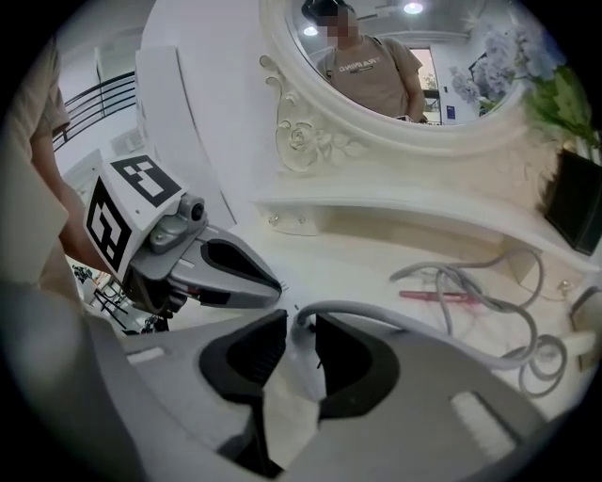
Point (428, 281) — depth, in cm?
15.3
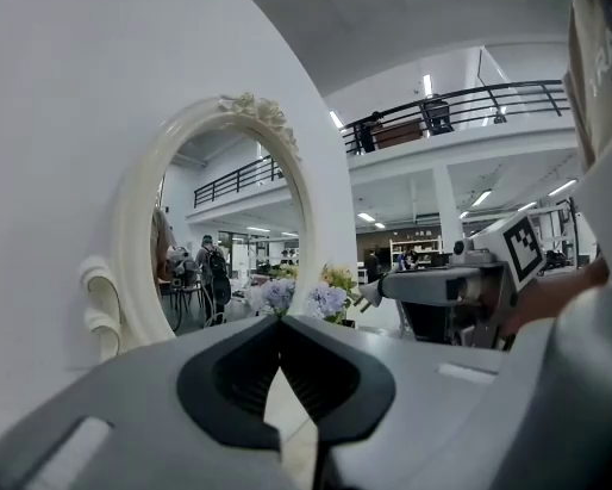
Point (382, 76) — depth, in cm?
324.4
